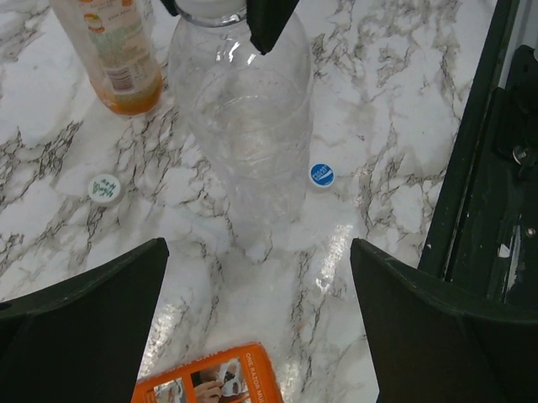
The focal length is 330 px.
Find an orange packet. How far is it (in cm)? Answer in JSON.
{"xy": [234, 375], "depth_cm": 26.1}
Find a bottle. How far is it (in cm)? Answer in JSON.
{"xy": [105, 31], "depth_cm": 23.6}
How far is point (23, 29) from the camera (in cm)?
35.4
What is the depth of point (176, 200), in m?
0.323
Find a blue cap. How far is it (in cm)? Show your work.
Location: (322, 175)
Endpoints: (309, 175), (334, 175)
Size in pixels = 334 - 309 = 25 px
True size ≈ 2.6 cm
Depth = focal length * true size / size in pixels = 330 * 2.6 / 25 = 34.3 cm
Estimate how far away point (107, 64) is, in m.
0.266
